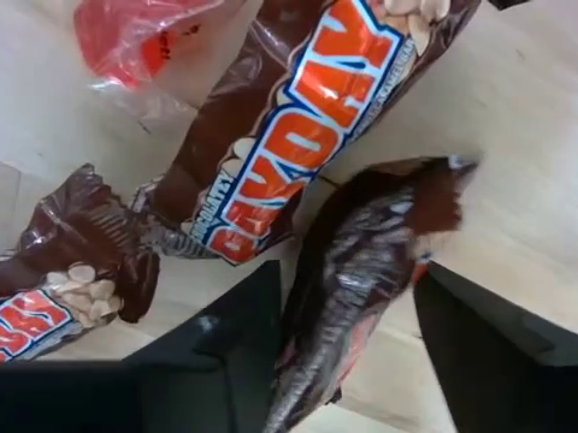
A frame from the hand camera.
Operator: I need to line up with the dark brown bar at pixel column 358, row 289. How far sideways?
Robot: left: 0.2 cm
